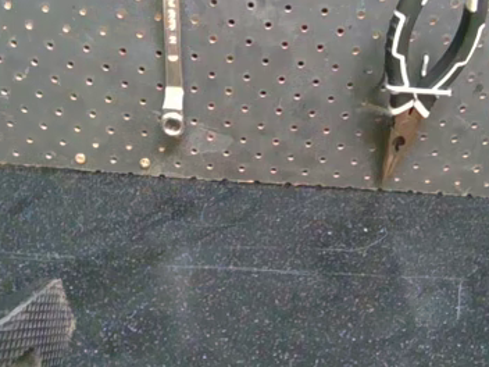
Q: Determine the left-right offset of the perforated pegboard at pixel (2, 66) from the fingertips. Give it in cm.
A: 21.6 cm to the left
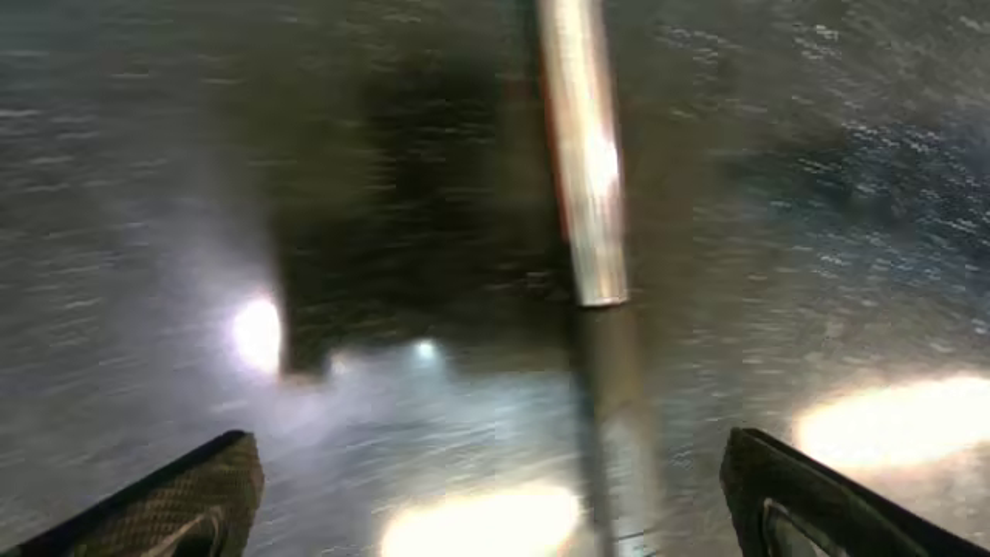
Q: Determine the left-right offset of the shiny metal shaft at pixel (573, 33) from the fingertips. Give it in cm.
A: 2.0 cm to the right
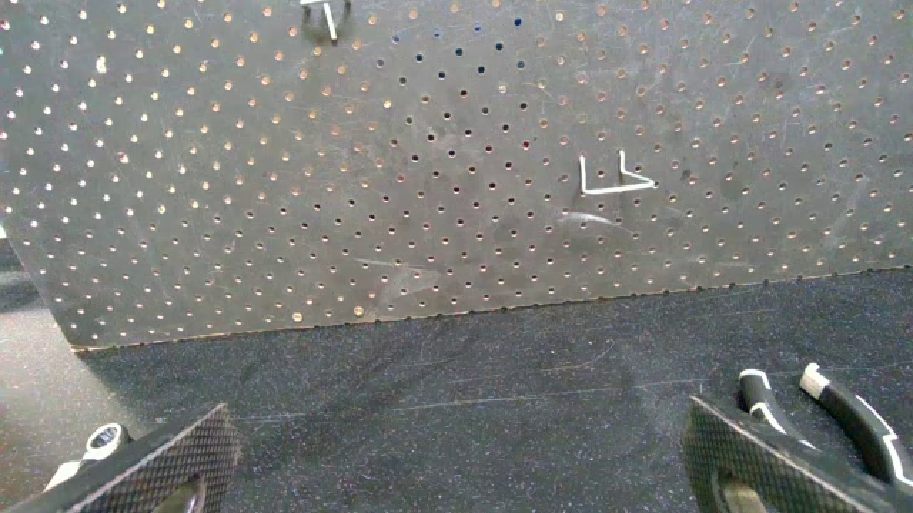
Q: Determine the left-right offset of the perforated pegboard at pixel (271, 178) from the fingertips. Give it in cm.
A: 14.3 cm to the left
